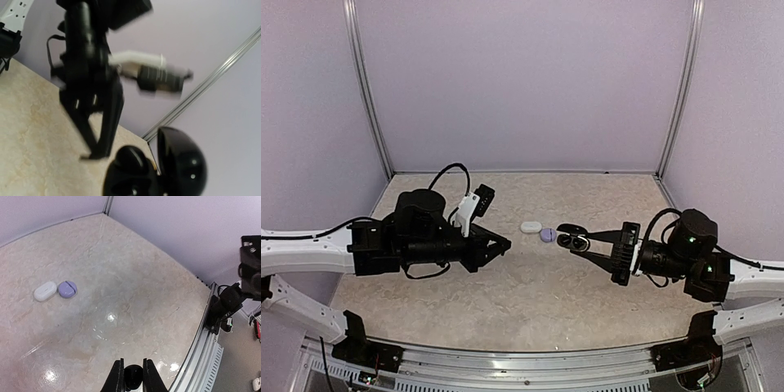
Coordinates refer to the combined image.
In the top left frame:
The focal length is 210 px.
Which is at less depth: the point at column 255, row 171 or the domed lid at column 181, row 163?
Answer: The domed lid at column 181, row 163 is closer.
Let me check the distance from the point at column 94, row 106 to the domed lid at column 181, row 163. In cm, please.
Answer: It comes to 16.6 cm.
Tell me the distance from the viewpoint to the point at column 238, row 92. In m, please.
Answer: About 0.821 m.
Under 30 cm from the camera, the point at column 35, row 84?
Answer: No.
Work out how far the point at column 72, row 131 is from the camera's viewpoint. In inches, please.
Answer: Depth: 24.5 in.
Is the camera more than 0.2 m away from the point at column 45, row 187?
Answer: Yes.
